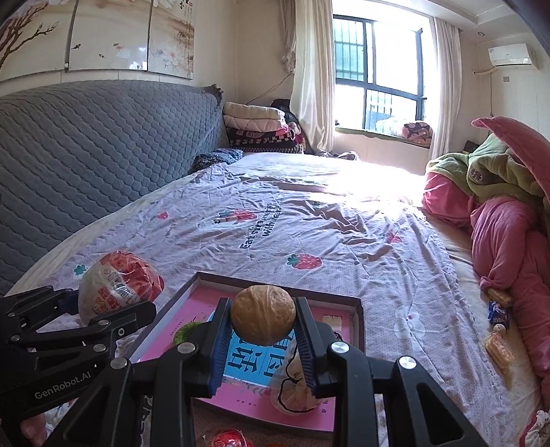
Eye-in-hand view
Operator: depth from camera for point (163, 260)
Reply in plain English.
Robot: Its depth is about 0.459 metres.
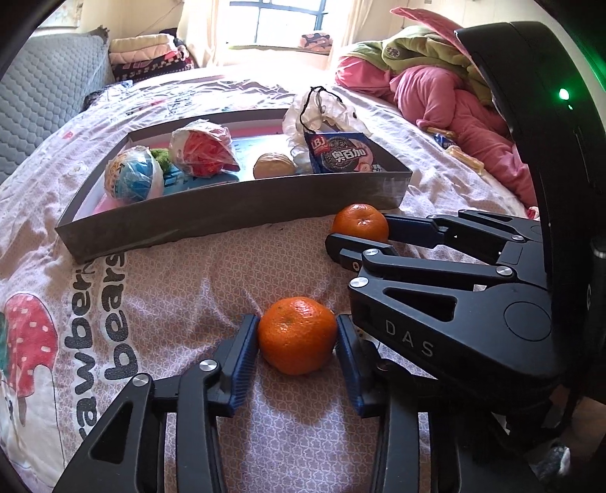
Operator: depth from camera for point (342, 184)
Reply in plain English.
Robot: Its depth is about 0.164 metres.
